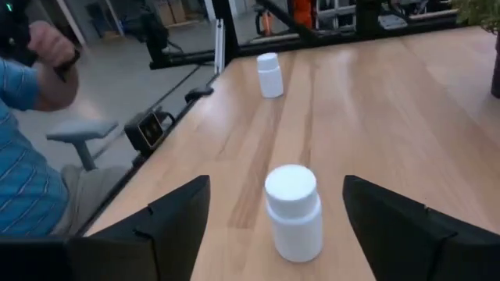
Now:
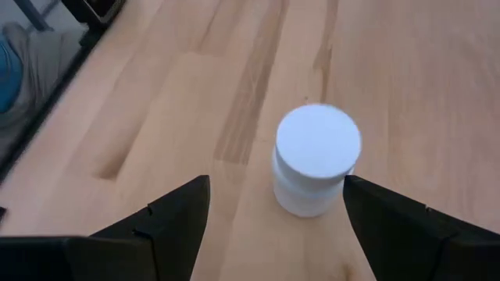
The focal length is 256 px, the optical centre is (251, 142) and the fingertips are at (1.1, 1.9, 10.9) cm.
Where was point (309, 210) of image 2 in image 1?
[305, 249]
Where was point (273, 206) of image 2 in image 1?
[276, 258]
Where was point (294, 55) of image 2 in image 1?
[284, 156]
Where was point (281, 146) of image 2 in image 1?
[269, 187]
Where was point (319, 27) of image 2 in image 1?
[300, 137]
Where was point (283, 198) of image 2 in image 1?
[281, 243]
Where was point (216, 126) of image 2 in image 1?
[229, 205]
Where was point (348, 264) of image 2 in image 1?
out of view
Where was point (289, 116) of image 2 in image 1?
[273, 172]
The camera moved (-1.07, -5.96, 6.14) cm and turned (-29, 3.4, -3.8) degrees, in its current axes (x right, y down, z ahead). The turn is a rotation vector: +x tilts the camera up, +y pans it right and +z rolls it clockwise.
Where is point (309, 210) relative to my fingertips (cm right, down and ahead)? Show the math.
Same point in image 1: (305, 249)
Lens distortion: small
Corrected for the turn = (305, 249) rotated by (29, -3.4, 3.8) degrees = (283, 116)
Disparity in y = 116 - 210 = -94 px
Pixels from centre = 116 - 142 = -26 px
Depth = (focal length · move down - pixels from centre · move ahead) / disparity = (256 · (-5.96) - (-26) · 6.14) / (-94) = (-1525.76 - (-159.64)) / (-94) = -1366.12 / (-94) = 14.5 cm
Right of the camera = (x - centre x) · depth / focal length = (309 - 251) · 14.5 / 256 = 3.3 cm
Down from the camera = (y - centre y) · depth / focal length = (210 - 142) · 14.5 / 256 = 3.9 cm
Offset = (right, down, depth) - fingertips = (3.3, 3.9, 14.5) - (1.1, 1.9, 10.9) = (2.2, 2.0, 3.6) cm
Between the fingers? no
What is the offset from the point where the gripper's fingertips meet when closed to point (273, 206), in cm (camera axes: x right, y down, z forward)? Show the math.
Same point in image 1: (276, 258)
Lens distortion: small
Corrected for the turn = (276, 258) rotated by (29, -3.4, 3.8) degrees = (256, 122)
Disparity in y = 122 - 206 = -84 px
Pixels from centre = 122 - 142 = -20 px
Depth = (focal length · move down - pixels from centre · move ahead) / disparity = (256 · (-5.96) - (-20) · 6.14) / (-84) = (-1525.76 - (-122.8)) / (-84) = -1402.96 / (-84) = 16.7 cm
Right of the camera = (x - centre x) · depth / focal length = (273 - 251) · 16.7 / 256 = 1.4 cm
Down from the camera = (y - centre y) · depth / focal length = (206 - 142) · 16.7 / 256 = 4.2 cm
Offset = (right, down, depth) - fingertips = (1.4, 4.2, 16.7) - (1.1, 1.9, 10.9) = (0.3, 2.3, 5.8) cm
Between the fingers? no
